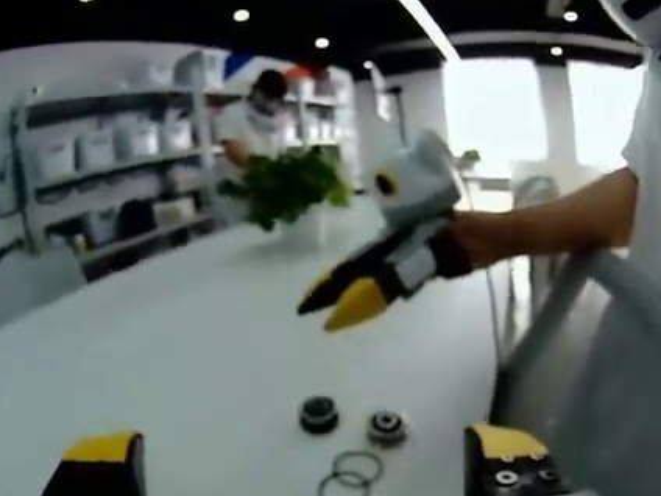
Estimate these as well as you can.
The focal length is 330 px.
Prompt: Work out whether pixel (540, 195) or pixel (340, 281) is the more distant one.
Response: pixel (540, 195)

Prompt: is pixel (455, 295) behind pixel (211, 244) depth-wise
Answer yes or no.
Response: no

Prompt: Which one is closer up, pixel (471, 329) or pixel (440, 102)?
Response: pixel (471, 329)

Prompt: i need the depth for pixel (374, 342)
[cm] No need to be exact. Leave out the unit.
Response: 46

